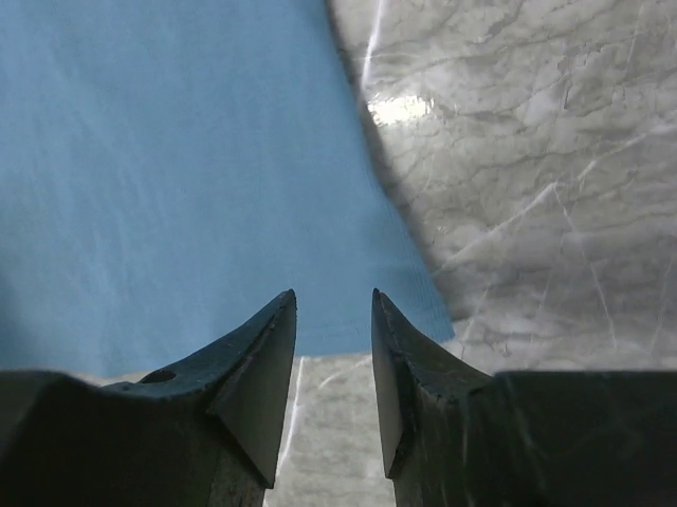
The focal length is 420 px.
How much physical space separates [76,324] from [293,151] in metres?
0.220

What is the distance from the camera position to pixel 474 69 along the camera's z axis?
0.156 meters

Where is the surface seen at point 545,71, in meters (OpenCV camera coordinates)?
(0.071, -0.065, 0.147)

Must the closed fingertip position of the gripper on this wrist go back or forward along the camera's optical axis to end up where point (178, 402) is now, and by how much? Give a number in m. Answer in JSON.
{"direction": "back", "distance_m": 0.097}

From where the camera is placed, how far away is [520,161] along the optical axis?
0.158m

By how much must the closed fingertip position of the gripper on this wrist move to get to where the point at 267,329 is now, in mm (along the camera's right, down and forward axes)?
(-15, 2, -42)

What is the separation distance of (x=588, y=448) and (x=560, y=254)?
14.6 centimetres

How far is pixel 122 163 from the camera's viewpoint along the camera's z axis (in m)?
0.238

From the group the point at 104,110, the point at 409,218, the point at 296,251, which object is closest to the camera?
the point at 409,218

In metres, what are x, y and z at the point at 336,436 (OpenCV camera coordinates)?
(-0.006, 0.102, 0.227)

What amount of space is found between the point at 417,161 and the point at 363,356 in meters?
0.099

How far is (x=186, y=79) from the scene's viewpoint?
0.207 m

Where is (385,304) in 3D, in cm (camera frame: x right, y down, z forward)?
(1.2, 1.6, 12.9)

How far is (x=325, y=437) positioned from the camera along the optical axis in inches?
9.08

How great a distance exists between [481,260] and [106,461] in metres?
0.154

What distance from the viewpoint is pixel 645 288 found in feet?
0.500

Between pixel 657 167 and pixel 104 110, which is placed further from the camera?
pixel 104 110

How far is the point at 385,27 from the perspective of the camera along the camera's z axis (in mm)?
165

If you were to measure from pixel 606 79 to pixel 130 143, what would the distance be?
0.229 m

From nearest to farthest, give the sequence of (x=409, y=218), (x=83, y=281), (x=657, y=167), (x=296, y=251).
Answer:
(x=657, y=167) < (x=409, y=218) < (x=296, y=251) < (x=83, y=281)

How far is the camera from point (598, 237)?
0.506ft

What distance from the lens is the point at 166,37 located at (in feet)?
0.673

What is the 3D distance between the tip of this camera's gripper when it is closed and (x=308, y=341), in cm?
7.6

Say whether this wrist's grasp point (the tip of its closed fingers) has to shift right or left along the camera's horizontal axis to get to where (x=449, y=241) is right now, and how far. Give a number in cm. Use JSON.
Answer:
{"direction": "right", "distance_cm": 4.8}

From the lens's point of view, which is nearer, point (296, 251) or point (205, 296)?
point (296, 251)

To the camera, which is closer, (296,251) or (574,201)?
(574,201)

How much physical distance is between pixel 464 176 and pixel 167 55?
15.9 cm
